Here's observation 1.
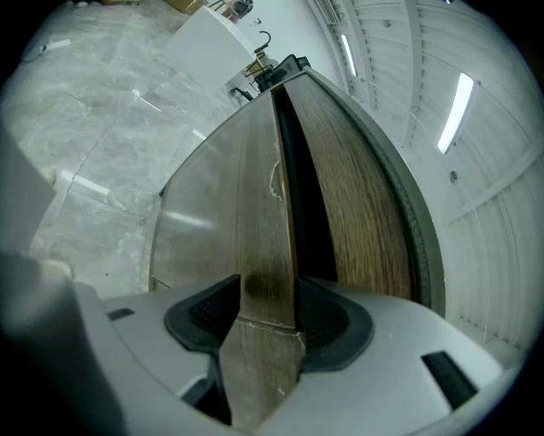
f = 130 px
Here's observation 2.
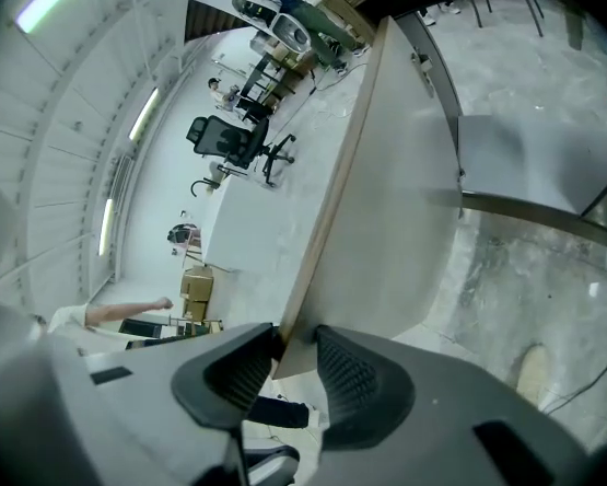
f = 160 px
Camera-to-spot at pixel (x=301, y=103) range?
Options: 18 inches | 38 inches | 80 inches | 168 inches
80 inches
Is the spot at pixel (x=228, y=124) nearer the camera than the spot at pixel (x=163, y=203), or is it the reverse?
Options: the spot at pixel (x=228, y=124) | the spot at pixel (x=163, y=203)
the spot at pixel (x=228, y=124)
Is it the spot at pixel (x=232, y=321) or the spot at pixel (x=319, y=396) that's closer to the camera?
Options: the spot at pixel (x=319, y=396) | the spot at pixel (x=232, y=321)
the spot at pixel (x=319, y=396)
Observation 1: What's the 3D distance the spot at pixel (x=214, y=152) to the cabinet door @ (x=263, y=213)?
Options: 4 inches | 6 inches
6 inches
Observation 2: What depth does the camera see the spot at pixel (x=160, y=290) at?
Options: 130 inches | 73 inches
130 inches
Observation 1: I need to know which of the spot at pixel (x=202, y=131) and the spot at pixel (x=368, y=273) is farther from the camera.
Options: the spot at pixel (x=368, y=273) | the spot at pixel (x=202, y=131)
the spot at pixel (x=202, y=131)
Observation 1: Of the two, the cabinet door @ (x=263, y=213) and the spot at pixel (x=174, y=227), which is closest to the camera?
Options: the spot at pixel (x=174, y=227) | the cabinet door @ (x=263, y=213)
the cabinet door @ (x=263, y=213)
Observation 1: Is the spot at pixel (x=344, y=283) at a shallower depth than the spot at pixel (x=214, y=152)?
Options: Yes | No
Yes
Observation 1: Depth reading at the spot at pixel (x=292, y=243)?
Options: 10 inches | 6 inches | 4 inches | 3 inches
4 inches
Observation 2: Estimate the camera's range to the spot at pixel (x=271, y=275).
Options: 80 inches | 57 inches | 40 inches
57 inches
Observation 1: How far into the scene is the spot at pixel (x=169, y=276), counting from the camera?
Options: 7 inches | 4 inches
7 inches
